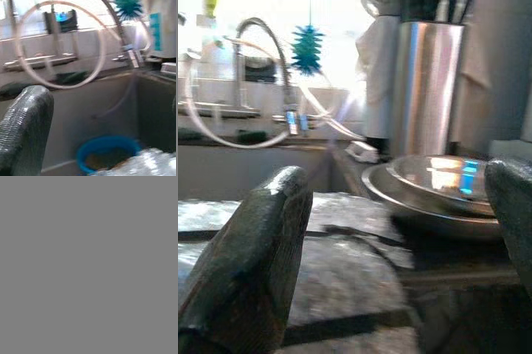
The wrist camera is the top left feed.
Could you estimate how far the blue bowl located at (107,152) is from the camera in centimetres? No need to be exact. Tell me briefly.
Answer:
The depth is 60 cm.
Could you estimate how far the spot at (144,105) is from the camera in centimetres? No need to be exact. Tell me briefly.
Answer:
The depth is 60 cm.
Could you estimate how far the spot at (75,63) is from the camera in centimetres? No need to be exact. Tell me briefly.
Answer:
The depth is 61 cm.
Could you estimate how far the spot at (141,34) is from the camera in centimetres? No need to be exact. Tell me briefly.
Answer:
The depth is 65 cm.
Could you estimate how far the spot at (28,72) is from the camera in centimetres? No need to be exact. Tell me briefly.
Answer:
The depth is 53 cm.
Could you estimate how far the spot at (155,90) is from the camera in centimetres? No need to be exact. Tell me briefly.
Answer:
The depth is 54 cm.
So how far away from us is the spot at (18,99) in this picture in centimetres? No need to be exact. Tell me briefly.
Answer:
It's 8 cm away.
